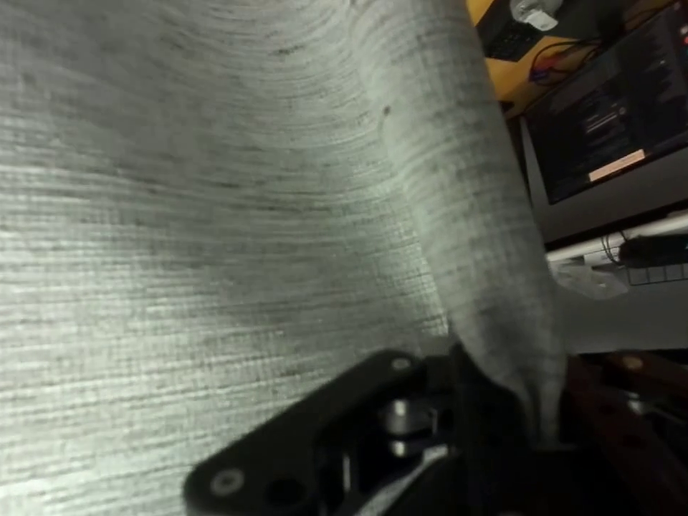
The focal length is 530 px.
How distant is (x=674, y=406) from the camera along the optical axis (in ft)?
0.341

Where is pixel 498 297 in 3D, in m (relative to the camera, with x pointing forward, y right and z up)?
(0.118, 0.035, -0.009)

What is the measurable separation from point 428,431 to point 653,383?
51 mm

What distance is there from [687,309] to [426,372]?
1741mm

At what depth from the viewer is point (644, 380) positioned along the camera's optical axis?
11.1 cm

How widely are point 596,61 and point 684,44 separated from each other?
0.830 feet

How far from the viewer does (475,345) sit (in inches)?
4.81

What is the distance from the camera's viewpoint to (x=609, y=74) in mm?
1297

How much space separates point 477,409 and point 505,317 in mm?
29

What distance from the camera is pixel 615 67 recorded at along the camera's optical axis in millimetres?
1280

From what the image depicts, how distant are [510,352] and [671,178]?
175.9 centimetres

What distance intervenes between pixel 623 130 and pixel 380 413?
140.0 cm

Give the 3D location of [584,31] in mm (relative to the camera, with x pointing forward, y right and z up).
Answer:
(1404, 658, 620)

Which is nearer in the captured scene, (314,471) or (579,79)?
(314,471)

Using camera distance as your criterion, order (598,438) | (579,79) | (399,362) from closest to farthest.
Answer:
(598,438)
(399,362)
(579,79)

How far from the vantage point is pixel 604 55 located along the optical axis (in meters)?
1.305

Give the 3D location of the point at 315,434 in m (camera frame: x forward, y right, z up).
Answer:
(0.097, -0.005, -0.033)

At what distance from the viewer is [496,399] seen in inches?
3.88

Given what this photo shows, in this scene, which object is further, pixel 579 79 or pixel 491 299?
pixel 579 79

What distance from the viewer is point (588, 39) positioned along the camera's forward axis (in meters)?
1.436

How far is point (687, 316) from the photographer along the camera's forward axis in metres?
1.529

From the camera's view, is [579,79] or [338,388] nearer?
[338,388]

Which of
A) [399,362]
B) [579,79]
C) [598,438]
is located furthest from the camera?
[579,79]
